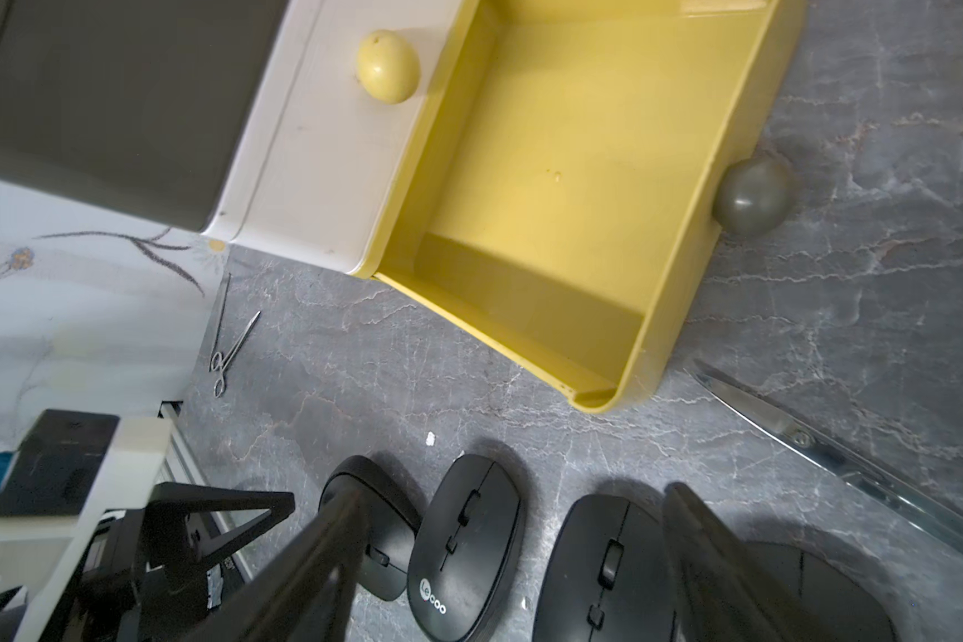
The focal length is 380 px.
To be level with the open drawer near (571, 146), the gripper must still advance 0.184 meters.
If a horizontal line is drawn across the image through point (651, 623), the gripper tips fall above it.
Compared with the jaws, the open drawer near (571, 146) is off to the right.
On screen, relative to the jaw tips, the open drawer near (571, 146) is higher.
